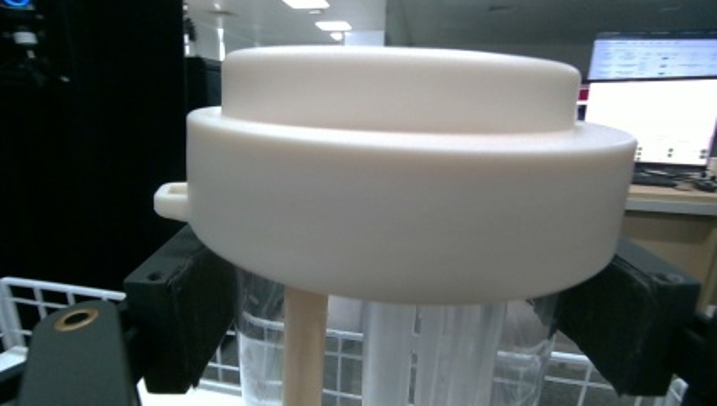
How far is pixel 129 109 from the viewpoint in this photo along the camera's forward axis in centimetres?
118.6

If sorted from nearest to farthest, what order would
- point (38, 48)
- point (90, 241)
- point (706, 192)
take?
1. point (38, 48)
2. point (90, 241)
3. point (706, 192)

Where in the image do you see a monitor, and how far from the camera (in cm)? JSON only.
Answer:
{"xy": [651, 95], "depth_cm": 154.6}

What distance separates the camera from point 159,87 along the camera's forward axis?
1.219 m

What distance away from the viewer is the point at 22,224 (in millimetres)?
1086

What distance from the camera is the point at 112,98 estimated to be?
1.159 m

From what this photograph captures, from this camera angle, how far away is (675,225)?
1326mm

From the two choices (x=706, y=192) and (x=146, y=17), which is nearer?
(x=146, y=17)

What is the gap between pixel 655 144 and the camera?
1564 mm

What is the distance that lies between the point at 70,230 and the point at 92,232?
58mm

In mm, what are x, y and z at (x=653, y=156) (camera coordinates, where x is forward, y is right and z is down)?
(1576, 1284, -206)

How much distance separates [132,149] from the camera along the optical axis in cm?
121.4

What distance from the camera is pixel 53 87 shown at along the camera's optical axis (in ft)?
3.463

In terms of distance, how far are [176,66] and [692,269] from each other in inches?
78.21

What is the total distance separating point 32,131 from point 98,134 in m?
0.156

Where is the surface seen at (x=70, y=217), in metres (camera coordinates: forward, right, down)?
(1.149, -0.905, 0.042)

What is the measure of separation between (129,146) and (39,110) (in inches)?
9.38

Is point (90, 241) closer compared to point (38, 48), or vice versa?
point (38, 48)

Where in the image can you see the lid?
(410,161)
